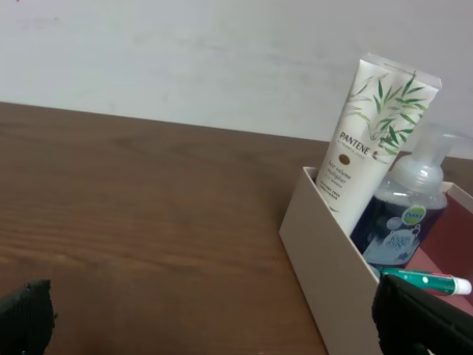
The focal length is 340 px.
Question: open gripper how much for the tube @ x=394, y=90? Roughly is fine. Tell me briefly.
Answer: About 6 cm, judging by the image.

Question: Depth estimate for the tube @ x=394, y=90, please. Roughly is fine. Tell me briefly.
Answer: 26 cm or so.

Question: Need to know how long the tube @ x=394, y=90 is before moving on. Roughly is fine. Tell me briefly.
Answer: Maybe 13 cm.

